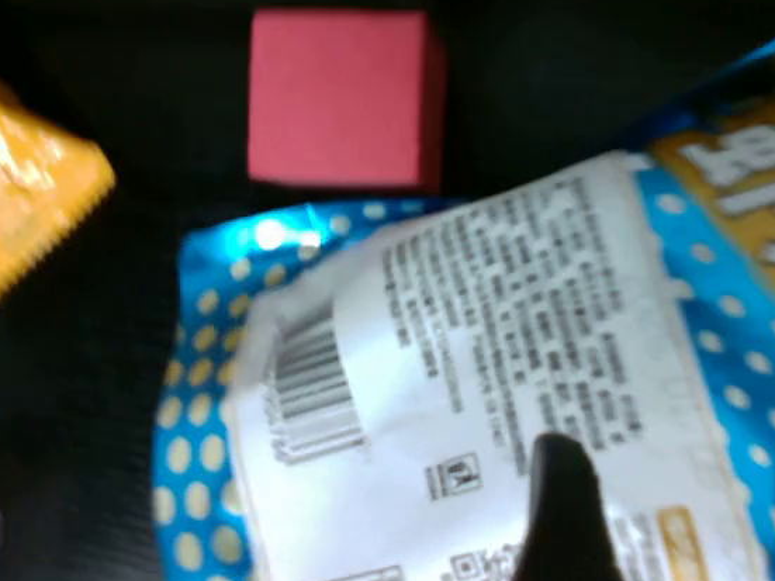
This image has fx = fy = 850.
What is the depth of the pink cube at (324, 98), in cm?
20.9
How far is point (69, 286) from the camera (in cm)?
24.0
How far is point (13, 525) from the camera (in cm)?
23.9
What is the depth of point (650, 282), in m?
0.156
